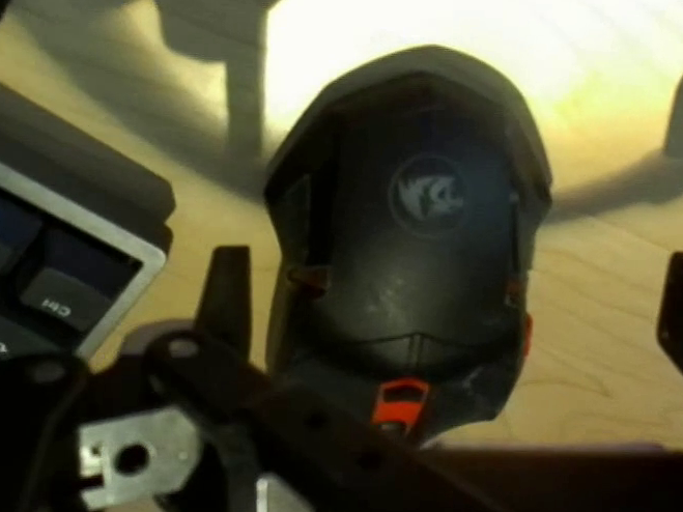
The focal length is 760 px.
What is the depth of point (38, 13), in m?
0.171
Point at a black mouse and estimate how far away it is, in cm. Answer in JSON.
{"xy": [409, 177], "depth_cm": 16.0}
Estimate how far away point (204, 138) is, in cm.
18.9
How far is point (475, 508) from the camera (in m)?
0.075
